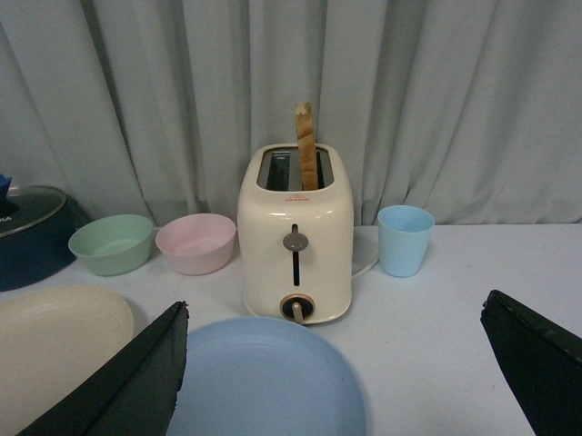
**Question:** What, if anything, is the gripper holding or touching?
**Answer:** Nothing is being held

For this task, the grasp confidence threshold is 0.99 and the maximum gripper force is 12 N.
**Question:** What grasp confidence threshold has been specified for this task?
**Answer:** The specified grasp confidence threshold is 0.99.

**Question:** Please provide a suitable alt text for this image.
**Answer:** A robot gripper faces a white table set with a toaster and pastel tableware.

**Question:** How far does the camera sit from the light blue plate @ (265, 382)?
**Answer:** Somewhere near 363 mm.

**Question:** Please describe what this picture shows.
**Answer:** The picture shows a cream toaster with a brown slice protruding from its slot, surrounded by plates, small bowls, a blue cup and a dark pot on a white table before a pale curtain, with two black gripper fingers in the foreground.

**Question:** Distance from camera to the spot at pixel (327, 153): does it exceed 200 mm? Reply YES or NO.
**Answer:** YES

